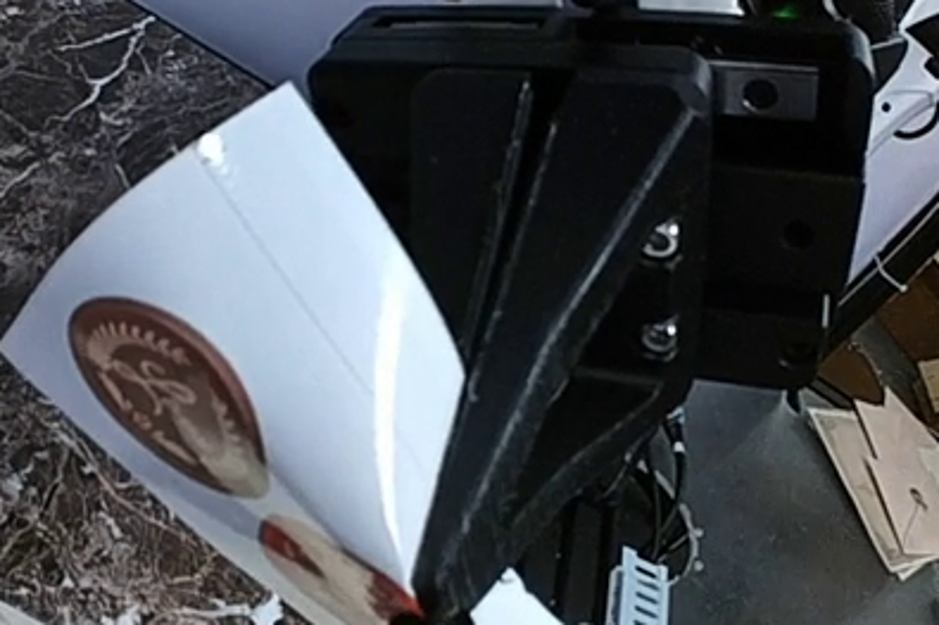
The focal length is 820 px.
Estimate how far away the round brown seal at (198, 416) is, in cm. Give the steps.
Real span ≈ 2.9 cm
Edges: (83, 301), (268, 486)
Span in pixels = √((268 - 83)² + (486 - 301)²) = 262 px
Depth = focal length · real span / span in pixels = 820 · 2.9 / 262 = 9.1 cm
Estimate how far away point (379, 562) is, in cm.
8.8
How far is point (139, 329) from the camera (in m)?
0.084
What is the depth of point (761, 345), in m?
0.142
